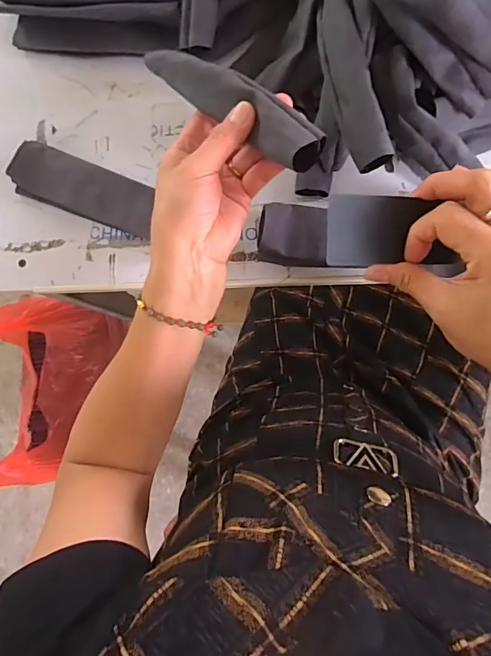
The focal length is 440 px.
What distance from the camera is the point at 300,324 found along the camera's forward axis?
0.64 meters

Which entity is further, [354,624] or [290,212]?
[290,212]

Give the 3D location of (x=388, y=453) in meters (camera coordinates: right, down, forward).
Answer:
(0.136, 0.119, 0.415)

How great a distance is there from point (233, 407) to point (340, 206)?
1.218 feet

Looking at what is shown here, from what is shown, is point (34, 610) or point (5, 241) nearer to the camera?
point (34, 610)

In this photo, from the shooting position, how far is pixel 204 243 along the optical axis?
0.32 m

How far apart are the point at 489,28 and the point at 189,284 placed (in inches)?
11.46

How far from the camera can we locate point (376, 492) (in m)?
0.30

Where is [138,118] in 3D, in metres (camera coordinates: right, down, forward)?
(-0.110, -0.214, 0.445)

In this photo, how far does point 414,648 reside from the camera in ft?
0.69

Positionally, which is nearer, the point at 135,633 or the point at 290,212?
the point at 135,633

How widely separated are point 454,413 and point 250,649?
47.3 centimetres

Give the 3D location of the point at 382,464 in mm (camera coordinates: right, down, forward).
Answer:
(126, 126, 403)

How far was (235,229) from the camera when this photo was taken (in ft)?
1.08

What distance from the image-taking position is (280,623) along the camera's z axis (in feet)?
0.72

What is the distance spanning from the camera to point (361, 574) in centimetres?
24.1

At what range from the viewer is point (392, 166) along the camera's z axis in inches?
16.62

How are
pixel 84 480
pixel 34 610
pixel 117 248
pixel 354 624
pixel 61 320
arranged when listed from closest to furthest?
pixel 354 624 < pixel 34 610 < pixel 84 480 < pixel 117 248 < pixel 61 320

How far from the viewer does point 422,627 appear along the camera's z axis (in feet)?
0.72

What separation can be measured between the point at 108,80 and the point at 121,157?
0.08 metres

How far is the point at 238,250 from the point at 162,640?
0.31 m

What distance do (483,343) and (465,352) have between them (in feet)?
0.06

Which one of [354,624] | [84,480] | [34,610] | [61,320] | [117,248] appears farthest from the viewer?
[61,320]
